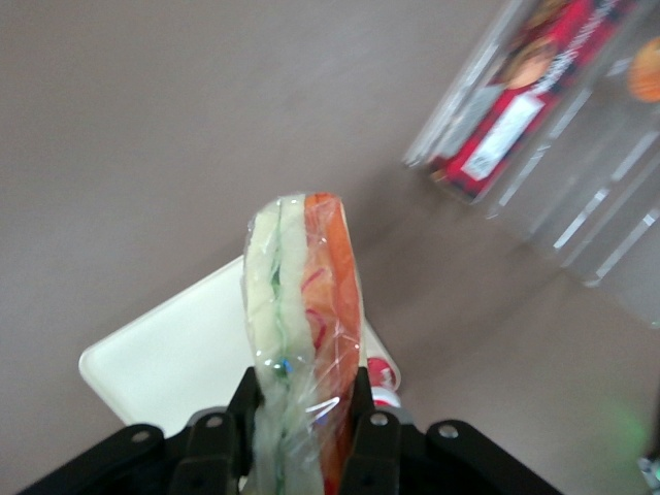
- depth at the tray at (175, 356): 0.542 m
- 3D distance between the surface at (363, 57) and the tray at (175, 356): 0.447 m
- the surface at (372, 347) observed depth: 0.520 m
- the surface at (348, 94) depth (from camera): 0.431 m
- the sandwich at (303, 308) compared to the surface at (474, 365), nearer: The sandwich at (303, 308)
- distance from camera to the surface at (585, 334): 0.508 m
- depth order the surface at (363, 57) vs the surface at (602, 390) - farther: The surface at (602, 390)
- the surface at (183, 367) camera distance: 0.546 m
